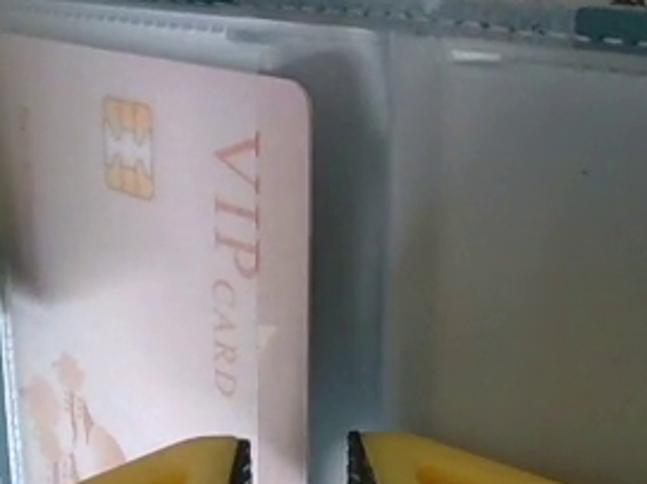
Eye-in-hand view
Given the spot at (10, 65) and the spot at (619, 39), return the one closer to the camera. spot at (619, 39)
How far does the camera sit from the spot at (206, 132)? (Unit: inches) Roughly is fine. 4
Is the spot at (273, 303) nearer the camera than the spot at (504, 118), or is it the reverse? spot at (504, 118)
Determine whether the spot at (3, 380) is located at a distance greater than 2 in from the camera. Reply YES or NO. YES.
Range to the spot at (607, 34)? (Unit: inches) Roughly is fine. 3
